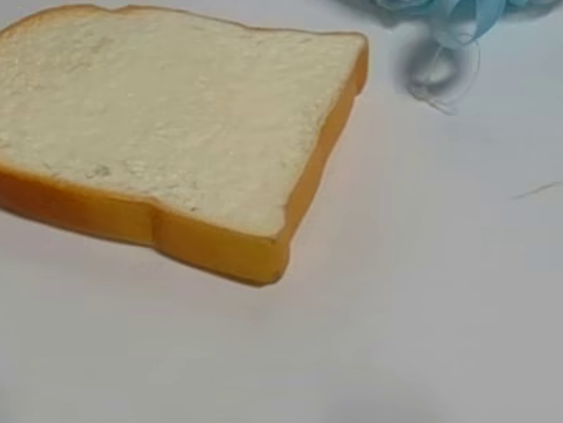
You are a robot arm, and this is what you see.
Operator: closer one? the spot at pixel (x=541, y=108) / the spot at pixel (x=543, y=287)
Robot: The spot at pixel (x=543, y=287).
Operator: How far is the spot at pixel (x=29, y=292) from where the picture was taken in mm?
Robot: 258 millimeters, roughly.
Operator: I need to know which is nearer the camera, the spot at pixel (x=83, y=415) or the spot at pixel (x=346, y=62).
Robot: Pretty sure it's the spot at pixel (x=83, y=415).
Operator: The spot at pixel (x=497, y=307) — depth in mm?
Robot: About 259 millimeters from the camera.
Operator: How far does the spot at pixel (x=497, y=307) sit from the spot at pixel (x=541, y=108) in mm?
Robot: Just about 104 millimeters.
